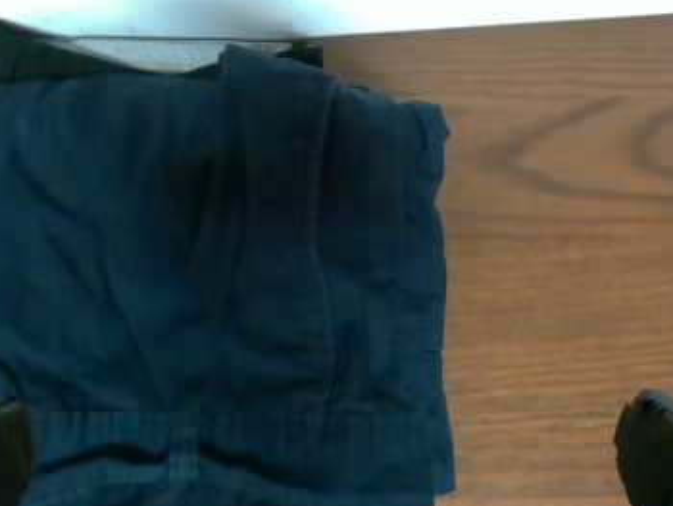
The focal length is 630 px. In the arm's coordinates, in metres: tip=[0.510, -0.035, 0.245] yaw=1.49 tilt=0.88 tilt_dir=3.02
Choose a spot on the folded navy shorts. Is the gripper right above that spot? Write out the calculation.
Folded navy shorts: pixel (189, 281)
Going straight down, the gripper lands at: (300, 461)
Offset right in the picture ≈ -0.052 m
Offset up in the picture ≈ 0.075 m
Picture right, in the arm's axes = (cos(yaw), sin(yaw)) = (cos(1.49), sin(1.49)) = (0.081, 0.997)
Picture up, in the arm's axes = (-sin(yaw), cos(yaw)) = (-0.997, 0.081)
Move = offset right × picture right + offset up × picture up = -0.052 × (0.081, 0.997) + 0.075 × (-0.997, 0.081) = (-0.079, -0.046) m
Target = tip + move = (0.510, -0.035) + (-0.079, -0.046) = (0.431, -0.081) m
Length of the move = √((-0.079)² + (-0.046)²) = 0.091 m
Lined up (within 0.02 m)? 0.091 ≥ 0.02, so no
